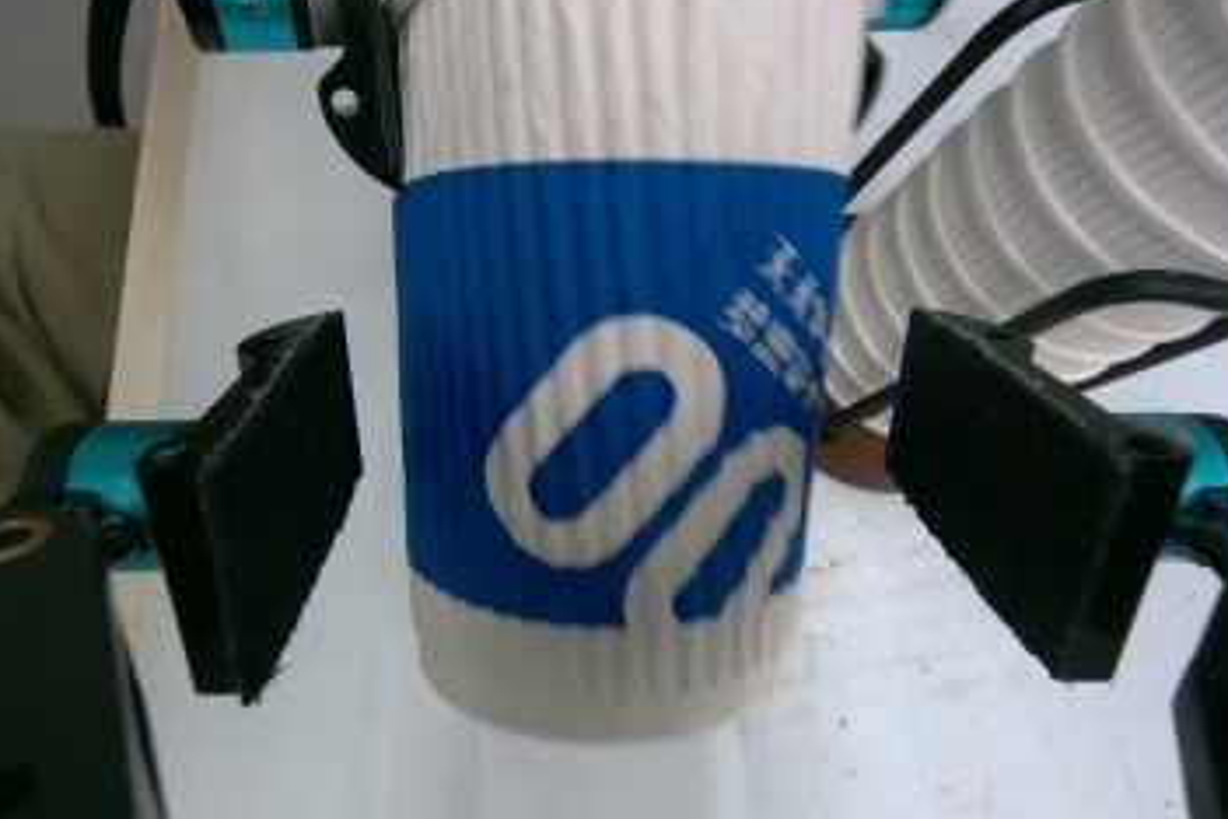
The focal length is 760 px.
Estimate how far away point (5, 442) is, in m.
0.27
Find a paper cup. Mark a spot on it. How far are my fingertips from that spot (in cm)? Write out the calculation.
Where the fingertips would meet: pixel (623, 442), depth ~ 11.2 cm
Paper cup: pixel (627, 110), depth ~ 7.5 cm
Forward = object depth - fingertip depth = 7.5 - 11.2 = -3.7 cm
Right of the fingertips ~ -0.2 cm
Down from the fingertips ~ -3.5 cm
Distance = sqrt(forward**2 + right**2 + down**2) = sqrt((-3.7)**2 + (-0.2)**2 + (-3.5)**2) = 5.1 cm
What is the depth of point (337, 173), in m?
0.26
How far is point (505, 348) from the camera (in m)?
0.08
